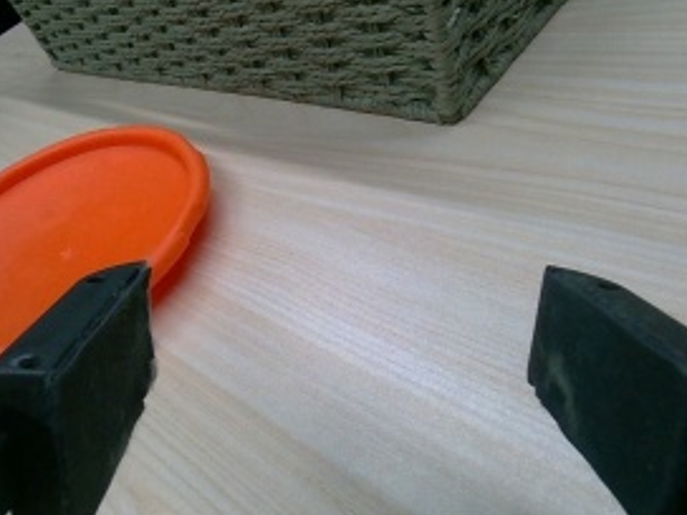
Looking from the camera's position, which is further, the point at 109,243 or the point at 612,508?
the point at 109,243

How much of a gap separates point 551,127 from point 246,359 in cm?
13.9

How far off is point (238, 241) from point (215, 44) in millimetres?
129

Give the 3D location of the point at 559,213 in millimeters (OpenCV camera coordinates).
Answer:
(68, -14, 182)

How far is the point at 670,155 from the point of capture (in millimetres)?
185

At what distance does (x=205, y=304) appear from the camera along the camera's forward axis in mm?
200

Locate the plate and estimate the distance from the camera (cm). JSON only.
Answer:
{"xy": [51, 248], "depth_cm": 23.9}

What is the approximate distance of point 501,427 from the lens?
0.14 metres

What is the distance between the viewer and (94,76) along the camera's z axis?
396mm

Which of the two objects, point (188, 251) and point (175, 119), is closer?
point (188, 251)

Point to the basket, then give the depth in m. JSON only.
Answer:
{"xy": [284, 16], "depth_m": 0.241}

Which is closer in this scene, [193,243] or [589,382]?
[589,382]

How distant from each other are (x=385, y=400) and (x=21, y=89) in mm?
433

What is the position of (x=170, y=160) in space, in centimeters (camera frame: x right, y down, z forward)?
(-8.2, -4.6, 25.2)

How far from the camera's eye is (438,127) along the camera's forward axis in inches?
9.07

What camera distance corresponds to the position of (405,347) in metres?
0.17

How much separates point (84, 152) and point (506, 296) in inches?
8.78

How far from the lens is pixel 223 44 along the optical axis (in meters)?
0.28

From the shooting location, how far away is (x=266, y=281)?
0.20 metres
